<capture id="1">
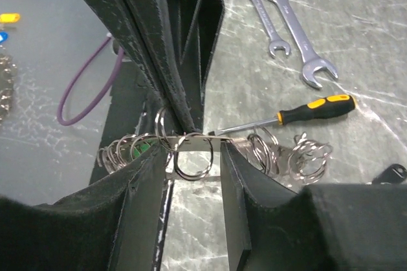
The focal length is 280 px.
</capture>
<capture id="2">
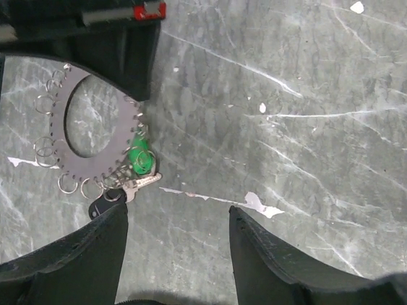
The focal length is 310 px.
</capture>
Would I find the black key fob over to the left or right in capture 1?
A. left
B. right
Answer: B
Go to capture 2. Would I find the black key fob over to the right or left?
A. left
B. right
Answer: A
